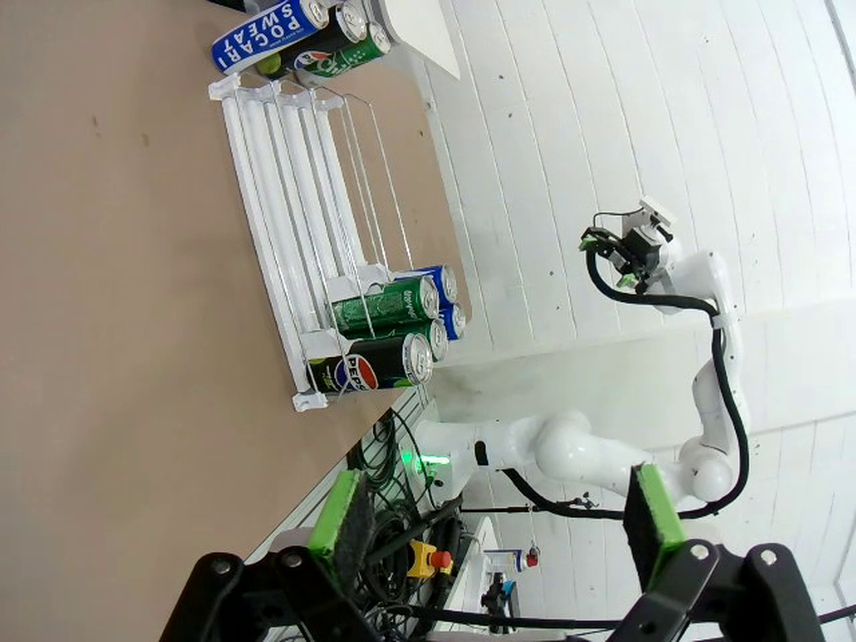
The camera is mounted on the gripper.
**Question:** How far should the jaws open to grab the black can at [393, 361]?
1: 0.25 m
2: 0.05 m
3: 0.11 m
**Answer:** 2

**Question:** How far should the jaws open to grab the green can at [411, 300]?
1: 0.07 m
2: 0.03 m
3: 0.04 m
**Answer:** 3

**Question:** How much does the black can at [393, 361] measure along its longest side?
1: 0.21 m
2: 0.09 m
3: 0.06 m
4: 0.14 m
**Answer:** 4

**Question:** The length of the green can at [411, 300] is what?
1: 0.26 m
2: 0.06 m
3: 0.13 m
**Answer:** 3

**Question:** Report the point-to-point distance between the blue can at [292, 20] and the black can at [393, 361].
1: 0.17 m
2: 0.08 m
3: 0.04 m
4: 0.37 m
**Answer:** 4

